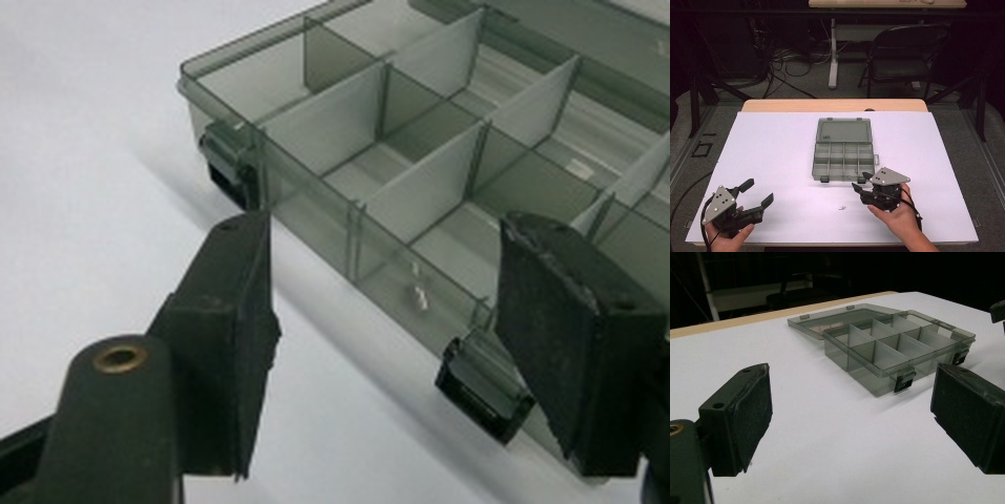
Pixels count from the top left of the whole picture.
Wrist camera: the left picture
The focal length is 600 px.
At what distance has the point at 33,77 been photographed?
0.282 metres

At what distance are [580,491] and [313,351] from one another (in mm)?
87

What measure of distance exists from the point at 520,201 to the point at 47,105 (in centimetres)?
21.2

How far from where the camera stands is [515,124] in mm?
227

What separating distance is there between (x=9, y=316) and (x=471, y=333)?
0.149 meters

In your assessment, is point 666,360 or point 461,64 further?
point 461,64

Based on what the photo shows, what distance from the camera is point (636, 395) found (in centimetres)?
7.3

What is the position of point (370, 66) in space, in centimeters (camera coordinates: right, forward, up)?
(1.3, 22.3, 7.0)

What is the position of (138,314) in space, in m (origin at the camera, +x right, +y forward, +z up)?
(-0.066, 0.200, -0.020)

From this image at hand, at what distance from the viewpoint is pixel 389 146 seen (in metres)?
0.254

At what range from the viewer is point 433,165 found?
19.8cm

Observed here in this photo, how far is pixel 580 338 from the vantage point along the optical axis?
73mm

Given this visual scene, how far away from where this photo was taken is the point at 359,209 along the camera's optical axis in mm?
176

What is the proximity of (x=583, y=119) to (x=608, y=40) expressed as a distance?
0.088 meters

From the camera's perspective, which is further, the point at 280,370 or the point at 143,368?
the point at 280,370

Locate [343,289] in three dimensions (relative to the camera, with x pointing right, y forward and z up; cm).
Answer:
(0.3, 21.0, -1.3)

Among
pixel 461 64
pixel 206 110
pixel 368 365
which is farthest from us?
pixel 461 64

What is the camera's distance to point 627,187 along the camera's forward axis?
0.201 meters

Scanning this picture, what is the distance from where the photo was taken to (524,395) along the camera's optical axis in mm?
157

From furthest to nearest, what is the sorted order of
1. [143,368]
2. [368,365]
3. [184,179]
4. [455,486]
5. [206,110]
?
[184,179] > [206,110] > [368,365] > [455,486] > [143,368]

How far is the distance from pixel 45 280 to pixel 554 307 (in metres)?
0.183

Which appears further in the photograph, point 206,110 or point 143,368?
point 206,110

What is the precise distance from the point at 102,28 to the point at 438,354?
0.251 m
